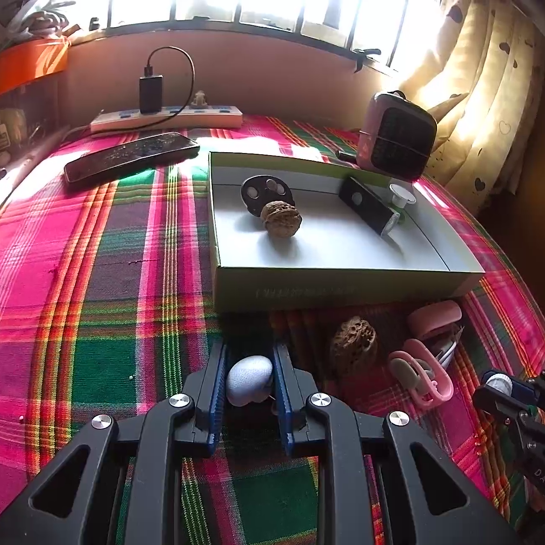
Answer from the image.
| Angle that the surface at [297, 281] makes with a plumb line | 2° |
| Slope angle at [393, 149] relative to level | 86° |
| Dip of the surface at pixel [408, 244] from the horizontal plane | 1° |
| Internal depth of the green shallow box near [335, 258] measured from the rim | 0.036 meters |
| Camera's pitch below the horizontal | 46° |
